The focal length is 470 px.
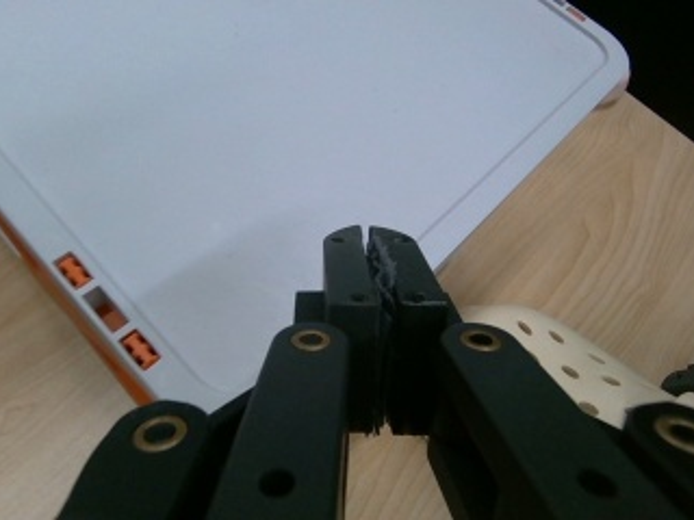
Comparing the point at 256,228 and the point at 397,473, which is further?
the point at 397,473

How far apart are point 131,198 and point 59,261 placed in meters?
0.026

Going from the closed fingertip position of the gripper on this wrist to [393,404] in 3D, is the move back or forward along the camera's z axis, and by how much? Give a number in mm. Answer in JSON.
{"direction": "back", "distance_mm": 28}

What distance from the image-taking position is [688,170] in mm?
479

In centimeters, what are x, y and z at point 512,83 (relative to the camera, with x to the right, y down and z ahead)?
(6.6, -7.0, 19.1)

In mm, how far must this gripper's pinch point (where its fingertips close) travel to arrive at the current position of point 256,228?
37

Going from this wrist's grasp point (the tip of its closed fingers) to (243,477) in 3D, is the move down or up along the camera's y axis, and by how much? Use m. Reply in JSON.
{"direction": "down", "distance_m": 0.021}

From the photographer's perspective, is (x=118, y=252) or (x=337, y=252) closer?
(x=337, y=252)

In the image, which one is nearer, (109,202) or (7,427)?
(109,202)

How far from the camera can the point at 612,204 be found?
429 millimetres

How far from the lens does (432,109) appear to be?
0.568 ft

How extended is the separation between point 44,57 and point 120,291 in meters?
0.084

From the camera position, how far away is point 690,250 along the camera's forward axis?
42.6 centimetres

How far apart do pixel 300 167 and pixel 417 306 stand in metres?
0.082

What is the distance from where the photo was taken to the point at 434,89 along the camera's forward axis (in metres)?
0.179

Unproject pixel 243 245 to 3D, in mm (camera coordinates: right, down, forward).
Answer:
(-29, -4, 129)

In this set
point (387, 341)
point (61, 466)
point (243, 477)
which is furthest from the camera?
point (61, 466)

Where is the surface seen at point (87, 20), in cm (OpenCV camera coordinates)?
(-8.6, -8.0, 15.0)

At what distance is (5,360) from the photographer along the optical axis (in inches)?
9.74

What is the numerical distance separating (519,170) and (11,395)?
272 millimetres

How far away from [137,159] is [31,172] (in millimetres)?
28

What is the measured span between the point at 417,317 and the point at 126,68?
127 mm

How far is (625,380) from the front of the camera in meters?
0.260

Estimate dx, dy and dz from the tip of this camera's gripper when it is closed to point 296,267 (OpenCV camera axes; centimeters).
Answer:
(-1.7, 0.0, 1.8)

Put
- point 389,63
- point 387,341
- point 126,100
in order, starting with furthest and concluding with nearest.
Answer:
point 389,63, point 126,100, point 387,341

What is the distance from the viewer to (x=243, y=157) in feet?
0.468

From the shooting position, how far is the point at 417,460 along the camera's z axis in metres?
0.282
